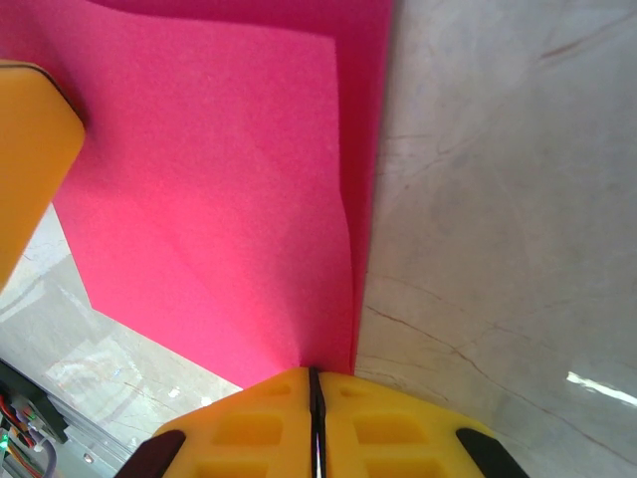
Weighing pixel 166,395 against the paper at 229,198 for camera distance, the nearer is the paper at 229,198.
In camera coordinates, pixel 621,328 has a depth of 4.9 centimeters.
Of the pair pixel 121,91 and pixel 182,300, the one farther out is pixel 182,300.
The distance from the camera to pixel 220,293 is 8.9 centimeters.
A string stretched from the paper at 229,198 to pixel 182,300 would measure 4.2 centimeters.
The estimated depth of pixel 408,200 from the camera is 5.5 centimeters.
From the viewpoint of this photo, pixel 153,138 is 7.3 centimeters away.
